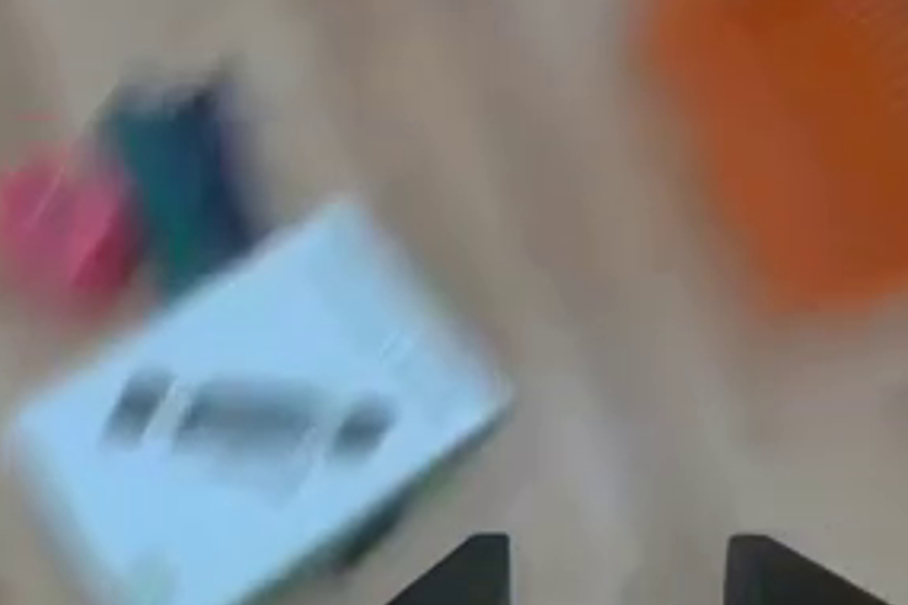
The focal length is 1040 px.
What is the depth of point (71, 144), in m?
0.34
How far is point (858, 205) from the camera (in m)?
0.38
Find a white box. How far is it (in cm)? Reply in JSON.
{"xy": [253, 425], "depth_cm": 28.8}
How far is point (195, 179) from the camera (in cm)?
32.9
